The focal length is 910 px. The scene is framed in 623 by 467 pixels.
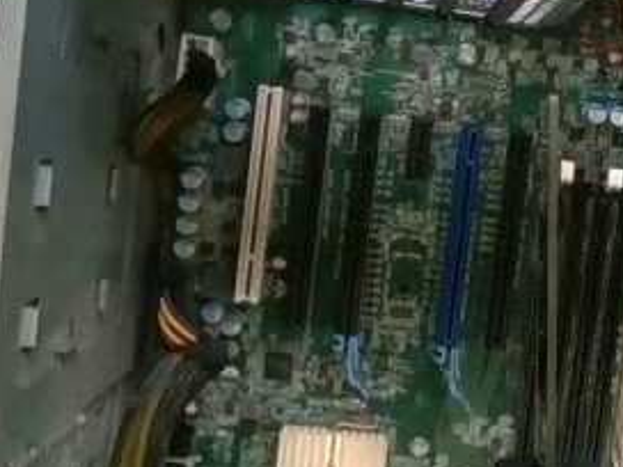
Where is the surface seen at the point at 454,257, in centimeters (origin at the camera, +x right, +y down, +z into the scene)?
(5.9, 1.0, 36.8)

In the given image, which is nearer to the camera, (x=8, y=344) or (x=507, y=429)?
(x=8, y=344)

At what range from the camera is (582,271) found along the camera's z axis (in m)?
0.365

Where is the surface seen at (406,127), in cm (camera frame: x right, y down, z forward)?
(4.0, -4.4, 37.2)

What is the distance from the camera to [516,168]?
364 millimetres

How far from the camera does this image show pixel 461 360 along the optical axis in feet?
1.232

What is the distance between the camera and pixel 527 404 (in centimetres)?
37.5

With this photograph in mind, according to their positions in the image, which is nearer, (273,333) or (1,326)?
(1,326)

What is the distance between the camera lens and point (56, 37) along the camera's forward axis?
0.253m

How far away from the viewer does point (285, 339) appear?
0.381m

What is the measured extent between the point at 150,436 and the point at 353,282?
0.106 m

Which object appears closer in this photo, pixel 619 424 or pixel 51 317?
pixel 51 317

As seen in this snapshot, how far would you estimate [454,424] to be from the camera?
0.378m

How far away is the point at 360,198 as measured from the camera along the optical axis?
373mm

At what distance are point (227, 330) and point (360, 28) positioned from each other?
0.440 ft

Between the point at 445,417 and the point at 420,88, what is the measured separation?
139mm

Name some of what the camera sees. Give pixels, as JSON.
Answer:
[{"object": "ram", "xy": [553, 248]}]

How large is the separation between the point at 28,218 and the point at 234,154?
13.2 cm
